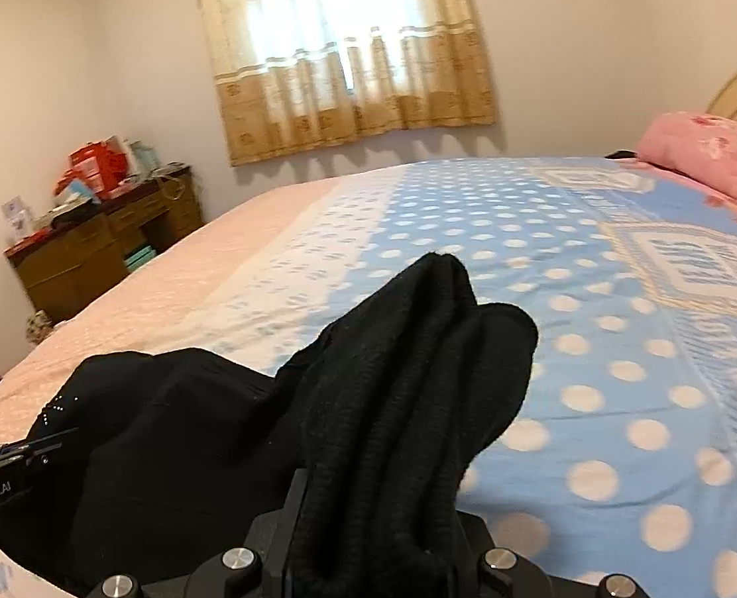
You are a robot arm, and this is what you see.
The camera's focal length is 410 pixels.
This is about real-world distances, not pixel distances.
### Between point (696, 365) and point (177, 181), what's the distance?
Approximately 260.2 cm

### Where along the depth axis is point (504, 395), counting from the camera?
Approximately 11.2 cm

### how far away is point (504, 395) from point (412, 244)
Approximately 52.4 cm

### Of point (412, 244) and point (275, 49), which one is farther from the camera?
Point (275, 49)

